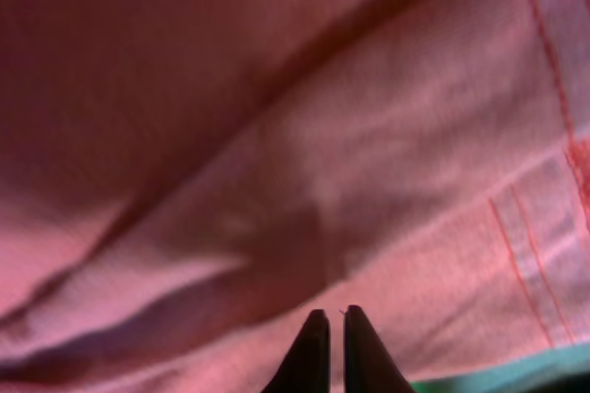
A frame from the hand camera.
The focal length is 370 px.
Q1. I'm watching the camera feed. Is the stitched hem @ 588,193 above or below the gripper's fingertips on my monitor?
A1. The stitched hem @ 588,193 appears above the gripper's fingertips in the image.

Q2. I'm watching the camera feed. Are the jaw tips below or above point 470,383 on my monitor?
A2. In the camera image, the jaw tips are above point 470,383.

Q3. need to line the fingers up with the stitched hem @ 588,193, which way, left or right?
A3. Right, no doubt.

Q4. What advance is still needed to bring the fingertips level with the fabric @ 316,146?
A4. 1.0 cm forward.

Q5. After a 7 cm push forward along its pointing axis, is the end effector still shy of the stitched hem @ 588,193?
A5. No.

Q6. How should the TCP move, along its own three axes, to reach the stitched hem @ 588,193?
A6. It's 7.6 cm right, 2.8 cm up and 2.9 cm forward.

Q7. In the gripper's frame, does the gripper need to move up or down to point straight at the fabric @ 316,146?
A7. For pointing at the fabric @ 316,146, the required vertical shift in the tool frame is up.

